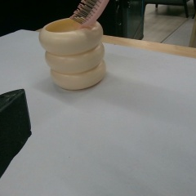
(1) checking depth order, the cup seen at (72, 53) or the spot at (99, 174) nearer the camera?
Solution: the spot at (99, 174)
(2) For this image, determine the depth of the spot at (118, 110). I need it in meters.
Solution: ~0.258 meters
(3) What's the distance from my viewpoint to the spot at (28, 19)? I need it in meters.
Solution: ~1.331 meters
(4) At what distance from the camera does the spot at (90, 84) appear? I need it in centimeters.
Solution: ~30.5 centimeters
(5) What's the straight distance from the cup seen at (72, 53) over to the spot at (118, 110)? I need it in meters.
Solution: ~0.110 meters
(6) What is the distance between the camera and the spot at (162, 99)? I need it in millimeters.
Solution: ~267 millimeters
